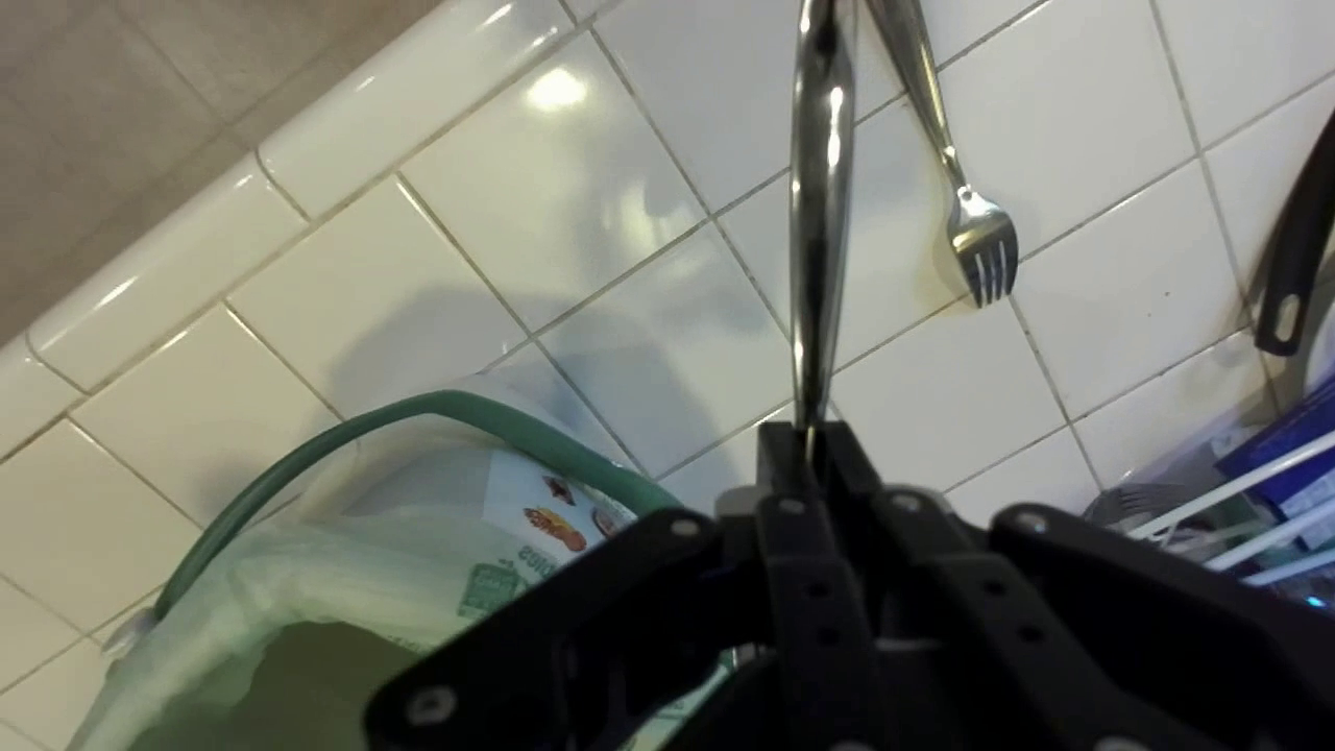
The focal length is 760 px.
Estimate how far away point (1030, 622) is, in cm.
9.2
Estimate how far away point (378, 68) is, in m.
0.343
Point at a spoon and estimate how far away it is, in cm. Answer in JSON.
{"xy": [820, 209], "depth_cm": 15.4}
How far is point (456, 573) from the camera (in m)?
0.206
